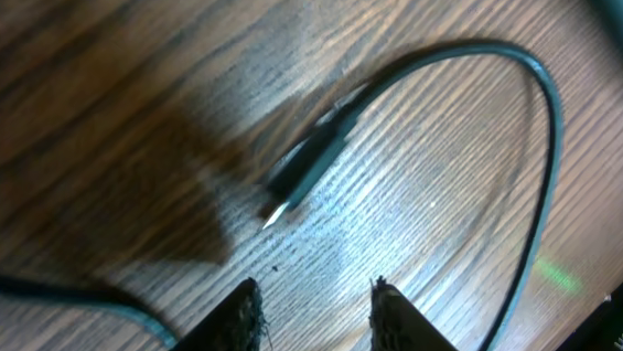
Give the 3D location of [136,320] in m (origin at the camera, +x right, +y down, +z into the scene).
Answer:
(-0.048, 0.040, 0.100)

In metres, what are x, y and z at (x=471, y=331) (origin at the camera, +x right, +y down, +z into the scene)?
(0.086, 0.084, 0.190)

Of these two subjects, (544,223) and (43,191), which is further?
(544,223)

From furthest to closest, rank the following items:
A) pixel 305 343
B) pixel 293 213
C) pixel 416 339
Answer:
pixel 305 343 → pixel 293 213 → pixel 416 339

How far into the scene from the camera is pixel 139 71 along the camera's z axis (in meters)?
0.075

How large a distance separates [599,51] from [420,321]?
0.135 m

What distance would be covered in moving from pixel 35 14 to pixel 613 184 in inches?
9.83

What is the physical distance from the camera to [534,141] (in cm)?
14.1

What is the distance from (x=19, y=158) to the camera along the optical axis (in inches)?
2.87

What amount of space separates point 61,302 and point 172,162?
0.045 m

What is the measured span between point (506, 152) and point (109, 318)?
0.144m

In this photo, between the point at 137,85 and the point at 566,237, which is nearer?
the point at 137,85

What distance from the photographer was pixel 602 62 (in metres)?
0.138

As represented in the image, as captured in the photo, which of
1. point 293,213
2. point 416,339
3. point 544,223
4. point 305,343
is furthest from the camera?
point 544,223

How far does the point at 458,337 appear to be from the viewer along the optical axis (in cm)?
18.7

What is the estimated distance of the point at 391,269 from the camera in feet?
0.453

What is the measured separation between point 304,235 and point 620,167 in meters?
0.181

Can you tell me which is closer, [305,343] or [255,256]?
[255,256]

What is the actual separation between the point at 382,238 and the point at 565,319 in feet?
0.673

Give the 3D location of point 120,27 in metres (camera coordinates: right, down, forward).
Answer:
(-0.037, -0.029, 0.070)

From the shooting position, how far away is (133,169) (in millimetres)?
83

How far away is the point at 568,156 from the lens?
0.156 meters

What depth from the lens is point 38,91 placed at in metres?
0.069
